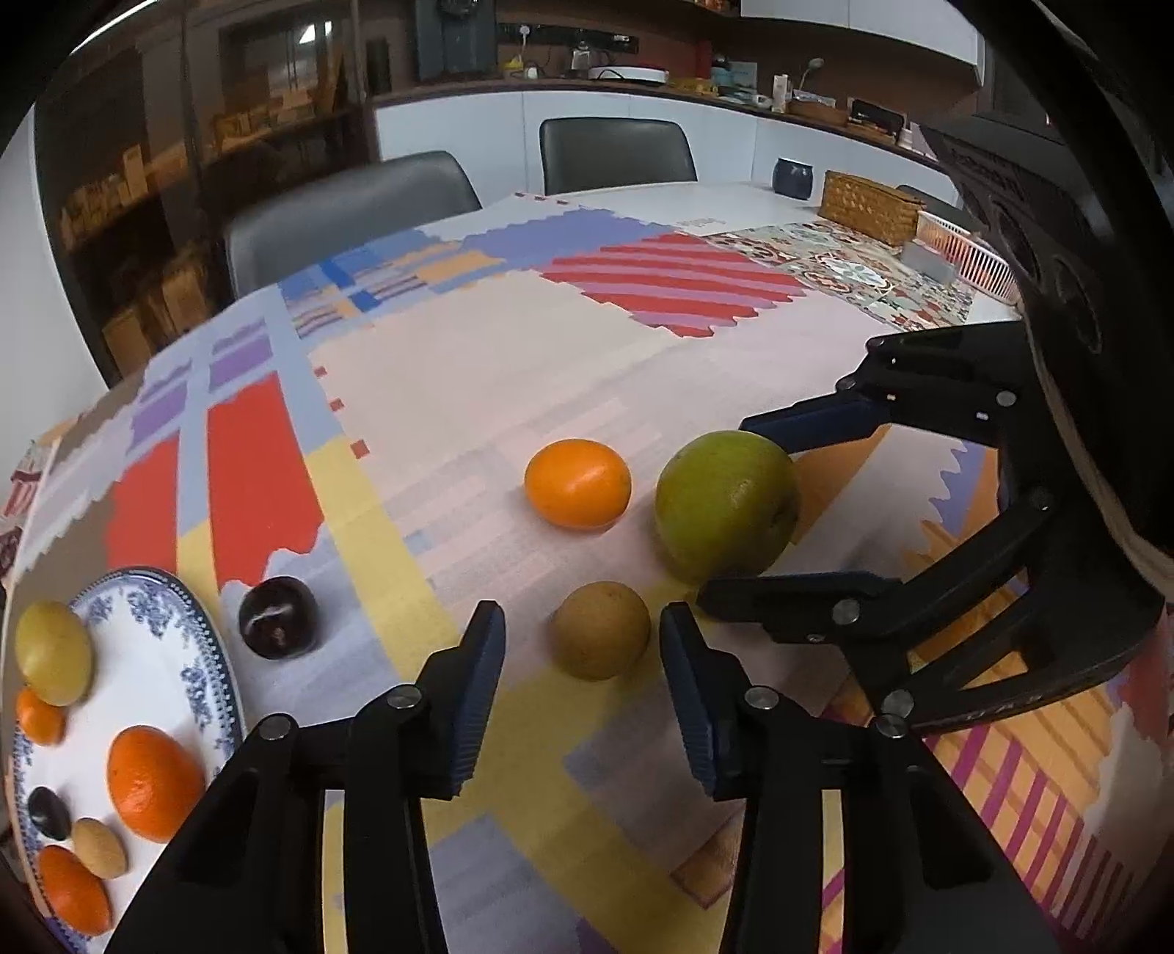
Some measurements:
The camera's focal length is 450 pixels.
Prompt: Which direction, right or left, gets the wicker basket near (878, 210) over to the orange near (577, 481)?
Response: left

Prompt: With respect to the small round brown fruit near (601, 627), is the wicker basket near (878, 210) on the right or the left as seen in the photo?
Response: right

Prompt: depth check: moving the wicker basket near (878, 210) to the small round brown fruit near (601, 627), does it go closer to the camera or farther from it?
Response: closer

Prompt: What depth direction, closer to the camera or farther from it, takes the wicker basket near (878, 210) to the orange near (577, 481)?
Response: closer

